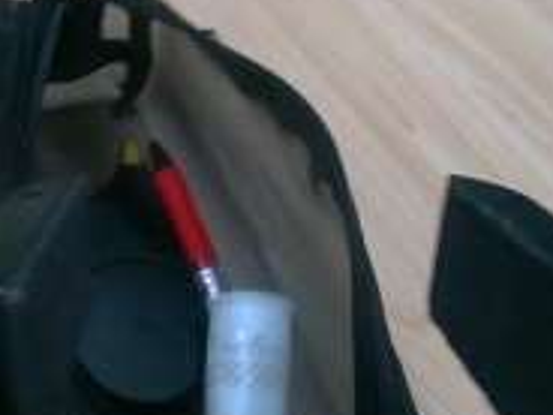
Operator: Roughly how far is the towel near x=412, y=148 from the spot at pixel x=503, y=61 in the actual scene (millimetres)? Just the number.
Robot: can't see any towel
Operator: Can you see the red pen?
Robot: yep
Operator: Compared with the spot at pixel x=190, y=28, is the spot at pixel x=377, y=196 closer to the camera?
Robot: nope
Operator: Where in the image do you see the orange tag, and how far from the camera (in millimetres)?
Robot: orange tag not found
